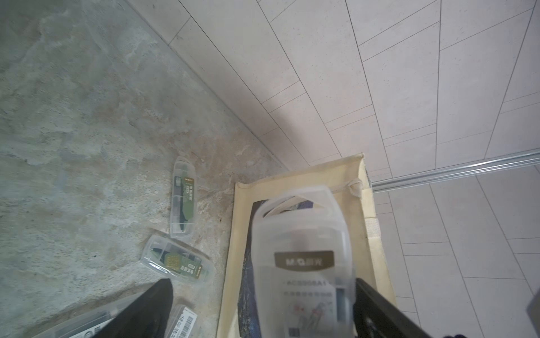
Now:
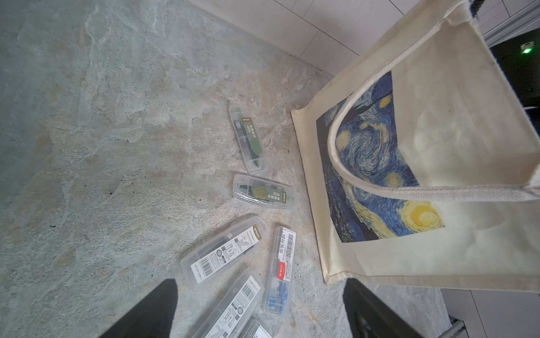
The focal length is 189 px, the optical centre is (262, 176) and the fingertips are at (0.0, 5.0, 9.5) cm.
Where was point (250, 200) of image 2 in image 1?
[158, 268]
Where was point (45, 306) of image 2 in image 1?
out of view
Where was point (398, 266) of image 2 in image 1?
out of view
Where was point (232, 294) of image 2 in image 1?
out of view
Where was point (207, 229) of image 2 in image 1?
[87, 297]
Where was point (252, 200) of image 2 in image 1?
[161, 269]
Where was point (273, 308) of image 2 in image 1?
out of view
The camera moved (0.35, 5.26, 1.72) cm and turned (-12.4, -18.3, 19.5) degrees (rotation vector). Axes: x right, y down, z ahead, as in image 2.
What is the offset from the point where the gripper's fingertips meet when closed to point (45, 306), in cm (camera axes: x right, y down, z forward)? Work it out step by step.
In image 1: out of view, so can't triangulate
Depth: about 18.3 cm
Right of the camera: about -21.2 cm
Down from the camera: about 11.7 cm
Offset = (right, down, depth) - fingertips = (-21.2, 11.7, 18.3) - (0.0, 5.0, 9.5) = (-21.2, 6.7, 8.8) cm
Would the fingertips close on that exact spot? no
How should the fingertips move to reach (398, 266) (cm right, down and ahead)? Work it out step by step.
In image 1: out of view, so can't triangulate
Depth: about 25.8 cm
Right of the camera: about 18.6 cm
Down from the camera: about 11.3 cm
Offset = (right, down, depth) - fingertips = (18.6, 11.3, 25.8) - (0.0, 5.0, 9.5) = (18.6, 6.3, 16.3) cm
Would the fingertips close on that exact spot? no
